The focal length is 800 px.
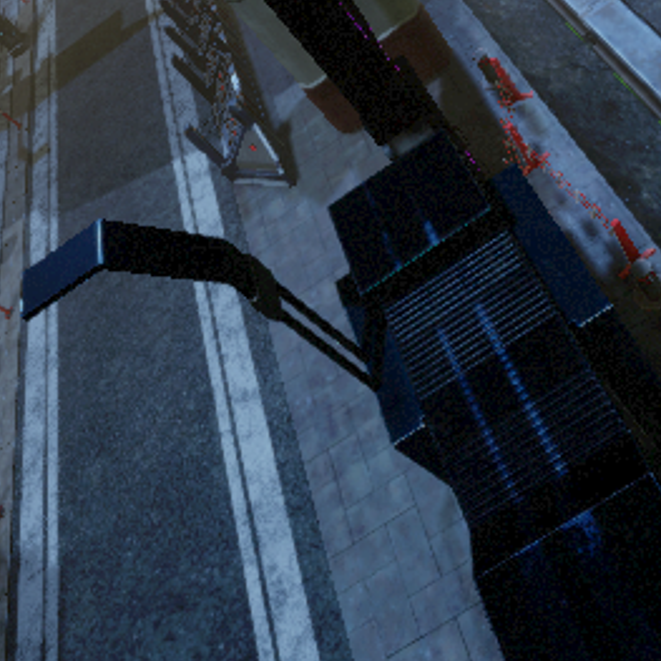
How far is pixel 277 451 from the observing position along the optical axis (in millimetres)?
10702

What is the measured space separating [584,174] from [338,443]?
15.0 feet

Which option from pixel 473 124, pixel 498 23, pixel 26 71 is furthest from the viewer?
pixel 26 71

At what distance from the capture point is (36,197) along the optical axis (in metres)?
17.6

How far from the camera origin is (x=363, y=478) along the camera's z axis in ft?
32.1

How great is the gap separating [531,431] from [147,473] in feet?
26.1

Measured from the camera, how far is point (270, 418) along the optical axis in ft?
36.2

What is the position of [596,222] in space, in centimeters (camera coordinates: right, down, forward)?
(327, -133, 940)

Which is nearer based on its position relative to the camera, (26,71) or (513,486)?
(513,486)

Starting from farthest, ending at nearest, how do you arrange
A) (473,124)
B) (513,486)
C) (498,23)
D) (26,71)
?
(26,71) → (498,23) → (473,124) → (513,486)

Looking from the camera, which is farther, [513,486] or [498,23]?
[498,23]

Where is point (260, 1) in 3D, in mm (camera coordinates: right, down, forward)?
(-945, -4525, 10665)

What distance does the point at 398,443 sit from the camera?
5539 mm

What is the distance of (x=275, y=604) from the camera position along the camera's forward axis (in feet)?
31.9

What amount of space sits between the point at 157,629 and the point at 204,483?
1.70m

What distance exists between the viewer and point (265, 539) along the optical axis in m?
10.2

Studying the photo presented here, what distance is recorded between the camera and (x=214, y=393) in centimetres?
1183

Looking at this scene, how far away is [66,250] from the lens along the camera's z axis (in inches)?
180

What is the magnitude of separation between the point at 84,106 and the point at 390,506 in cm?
1304

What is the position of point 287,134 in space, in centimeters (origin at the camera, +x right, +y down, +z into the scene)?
(-69, -343, 1374)

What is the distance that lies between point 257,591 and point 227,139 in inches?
308

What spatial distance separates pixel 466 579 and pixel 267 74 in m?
10.1
